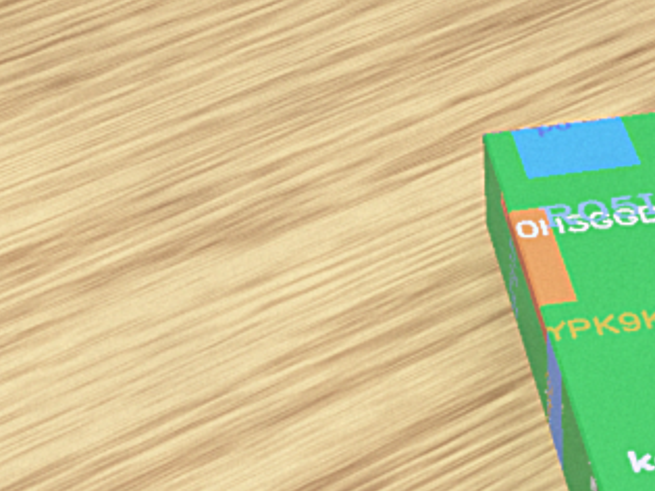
Q1. Less than 0.3 m between the lens and the surface at x=597, y=107? (yes/no)
A1. no

Q2. How far does the surface at x=639, y=175 lie from the point of view of this shot, in m?
A2. Estimated at 0.52 m.

Q3. Is it the case that the surface at x=9, y=192 is closer to the camera than the surface at x=552, y=429? (yes/no)
A3. no

Q4. What's the distance between the surface at x=9, y=192 and the surface at x=639, y=175, in m?
A4. I'd say 0.19 m.

Q5. Now find how far the surface at x=369, y=207 is from the surface at x=381, y=369. Use m.
A5. About 0.08 m, straight-line.

Q6. Along the viewing direction, how far away is the surface at x=369, y=207, in m?
A6. 0.58 m from the camera.

Q7. Quick one: depth of the surface at x=381, y=369, in m?
A7. The surface at x=381, y=369 sits about 0.52 m away.

Q8. If I drew a straight line from the surface at x=552, y=429 to the surface at x=597, y=107, how long would it be, in m?
A8. My estimate is 0.16 m.

